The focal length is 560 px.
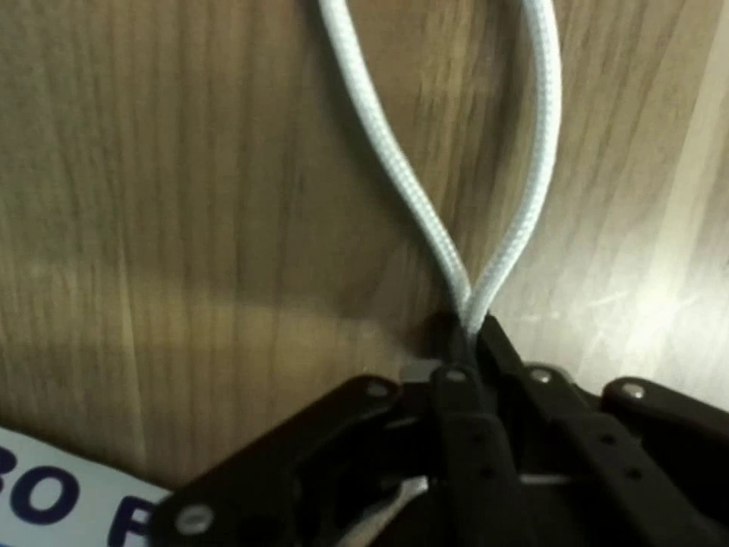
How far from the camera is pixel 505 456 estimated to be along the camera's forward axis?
9.3cm

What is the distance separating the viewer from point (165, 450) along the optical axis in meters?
0.183

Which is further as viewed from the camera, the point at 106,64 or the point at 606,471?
the point at 106,64

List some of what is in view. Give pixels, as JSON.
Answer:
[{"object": "white rope", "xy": [402, 166]}]

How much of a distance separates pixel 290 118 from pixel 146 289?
0.214ft

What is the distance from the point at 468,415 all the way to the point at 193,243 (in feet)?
0.306

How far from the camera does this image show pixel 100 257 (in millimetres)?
158

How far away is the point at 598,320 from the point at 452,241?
0.054 meters

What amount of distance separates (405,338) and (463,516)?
97 millimetres

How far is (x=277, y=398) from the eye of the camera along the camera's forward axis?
17.9 cm

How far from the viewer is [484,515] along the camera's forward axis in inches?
3.03

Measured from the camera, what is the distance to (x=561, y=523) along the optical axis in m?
0.086

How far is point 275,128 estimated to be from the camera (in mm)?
148

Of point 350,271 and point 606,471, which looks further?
point 350,271

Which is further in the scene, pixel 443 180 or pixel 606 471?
pixel 443 180

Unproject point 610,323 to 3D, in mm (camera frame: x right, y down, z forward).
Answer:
(77, 16, 174)

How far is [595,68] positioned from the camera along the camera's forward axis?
0.146m

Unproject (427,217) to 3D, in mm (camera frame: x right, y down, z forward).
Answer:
(17, -15, 151)
